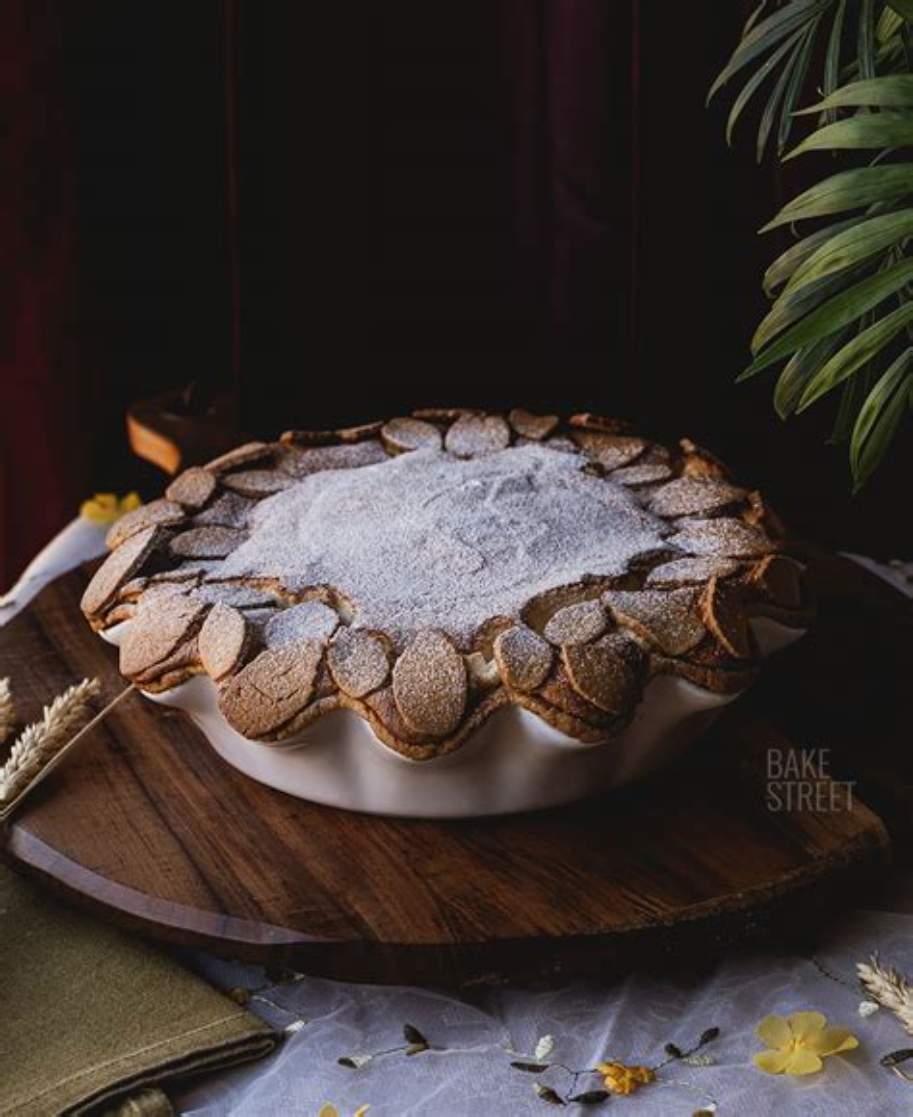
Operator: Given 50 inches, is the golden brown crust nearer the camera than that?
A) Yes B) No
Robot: A
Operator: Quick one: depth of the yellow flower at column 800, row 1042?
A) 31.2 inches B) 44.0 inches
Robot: A
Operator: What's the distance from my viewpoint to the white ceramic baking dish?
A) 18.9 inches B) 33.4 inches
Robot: B
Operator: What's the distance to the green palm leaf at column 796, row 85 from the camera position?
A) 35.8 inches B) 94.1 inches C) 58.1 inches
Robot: A
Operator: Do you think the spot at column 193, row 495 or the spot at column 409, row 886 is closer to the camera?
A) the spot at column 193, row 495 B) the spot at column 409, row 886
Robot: B
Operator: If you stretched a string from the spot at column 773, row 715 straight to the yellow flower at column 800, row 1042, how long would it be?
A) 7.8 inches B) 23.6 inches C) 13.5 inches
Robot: A
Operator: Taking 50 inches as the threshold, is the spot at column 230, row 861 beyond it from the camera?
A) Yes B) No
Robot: B
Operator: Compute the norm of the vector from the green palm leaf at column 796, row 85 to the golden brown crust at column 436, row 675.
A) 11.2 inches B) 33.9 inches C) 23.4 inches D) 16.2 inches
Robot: A
